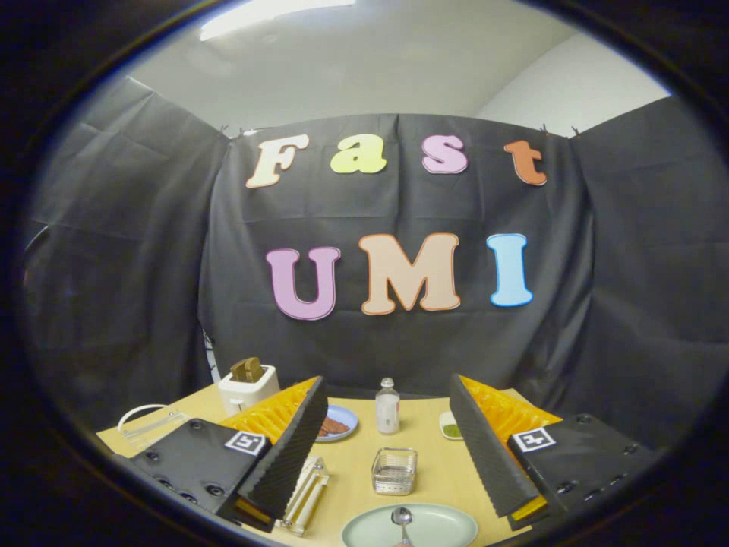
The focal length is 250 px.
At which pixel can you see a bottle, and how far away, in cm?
(387, 407), 52.1 cm

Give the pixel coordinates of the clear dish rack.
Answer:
(306, 494)

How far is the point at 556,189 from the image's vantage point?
79.0 centimetres

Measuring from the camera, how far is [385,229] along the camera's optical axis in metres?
0.875

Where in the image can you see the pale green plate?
[433, 526]

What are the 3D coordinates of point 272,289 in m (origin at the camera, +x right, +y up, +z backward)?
(-0.354, -0.069, -0.914)

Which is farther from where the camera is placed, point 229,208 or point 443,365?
point 229,208

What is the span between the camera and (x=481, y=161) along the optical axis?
0.844 m

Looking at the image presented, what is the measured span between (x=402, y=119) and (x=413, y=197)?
1.576ft

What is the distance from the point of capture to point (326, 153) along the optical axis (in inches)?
37.00

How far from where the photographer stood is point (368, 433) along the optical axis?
53.7 cm

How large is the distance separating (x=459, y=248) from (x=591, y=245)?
632 millimetres

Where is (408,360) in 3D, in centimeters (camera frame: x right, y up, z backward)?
(15.1, -35.2, -81.9)

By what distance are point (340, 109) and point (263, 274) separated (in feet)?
6.100

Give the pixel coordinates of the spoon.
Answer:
(401, 520)

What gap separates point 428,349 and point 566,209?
2.892 feet

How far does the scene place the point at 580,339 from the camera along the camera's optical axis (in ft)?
2.309

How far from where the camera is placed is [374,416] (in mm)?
626

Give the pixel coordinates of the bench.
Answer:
(433,471)

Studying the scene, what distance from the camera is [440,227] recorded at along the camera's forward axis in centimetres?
84.9

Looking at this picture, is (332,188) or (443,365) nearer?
(443,365)

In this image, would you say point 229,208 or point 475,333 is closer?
point 475,333

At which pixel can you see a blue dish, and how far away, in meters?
(351, 418), 0.590 meters
